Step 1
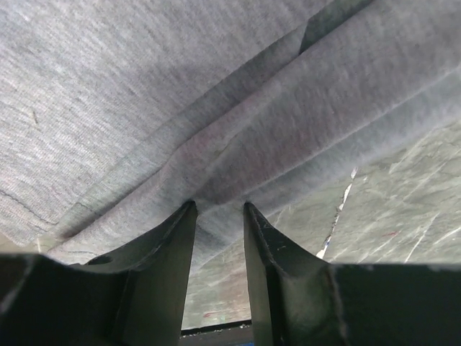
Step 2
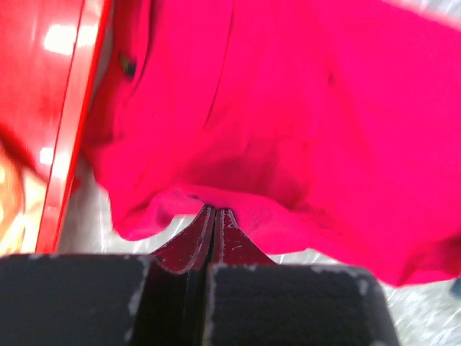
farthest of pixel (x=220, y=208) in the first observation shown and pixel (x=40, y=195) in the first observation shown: pixel (x=220, y=208) in the first observation shown
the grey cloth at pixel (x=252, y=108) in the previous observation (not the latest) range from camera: 111 mm
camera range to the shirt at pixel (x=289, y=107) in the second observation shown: 282 mm
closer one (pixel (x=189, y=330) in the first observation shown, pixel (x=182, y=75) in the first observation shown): pixel (x=182, y=75) in the first observation shown
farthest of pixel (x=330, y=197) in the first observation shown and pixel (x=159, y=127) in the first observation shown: pixel (x=330, y=197) in the first observation shown
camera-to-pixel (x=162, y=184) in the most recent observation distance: 291 mm
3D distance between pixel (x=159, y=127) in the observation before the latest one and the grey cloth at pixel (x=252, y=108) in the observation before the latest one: 37 mm
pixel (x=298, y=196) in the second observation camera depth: 319 mm
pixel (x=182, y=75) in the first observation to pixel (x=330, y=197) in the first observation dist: 109 mm
